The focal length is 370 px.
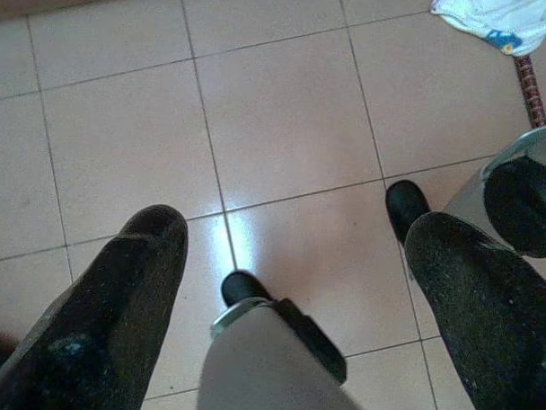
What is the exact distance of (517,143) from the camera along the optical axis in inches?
12.47

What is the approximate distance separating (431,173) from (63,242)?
683 millimetres

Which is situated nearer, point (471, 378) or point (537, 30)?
point (471, 378)

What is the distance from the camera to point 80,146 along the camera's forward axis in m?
0.663

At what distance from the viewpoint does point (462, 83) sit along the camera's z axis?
664 millimetres

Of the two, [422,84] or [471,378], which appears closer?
[471,378]

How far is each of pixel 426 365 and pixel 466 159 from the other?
380mm

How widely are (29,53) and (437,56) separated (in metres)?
0.761

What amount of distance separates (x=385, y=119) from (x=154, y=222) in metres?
0.649

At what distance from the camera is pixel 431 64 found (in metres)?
0.668

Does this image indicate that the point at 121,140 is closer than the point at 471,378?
No

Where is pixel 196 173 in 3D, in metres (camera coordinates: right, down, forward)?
(-0.140, -0.057, 0.662)

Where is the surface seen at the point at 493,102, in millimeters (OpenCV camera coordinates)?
(408, -190, 663)

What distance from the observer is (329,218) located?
665 mm

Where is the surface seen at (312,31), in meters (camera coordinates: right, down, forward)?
(0.073, -0.324, 0.668)

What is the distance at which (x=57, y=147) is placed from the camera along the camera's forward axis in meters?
0.664

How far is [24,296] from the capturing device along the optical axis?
65.1 cm

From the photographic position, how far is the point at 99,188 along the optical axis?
660 millimetres

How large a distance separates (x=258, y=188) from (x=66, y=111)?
383 millimetres

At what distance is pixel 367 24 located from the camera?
667 millimetres

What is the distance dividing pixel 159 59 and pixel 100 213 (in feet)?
0.996
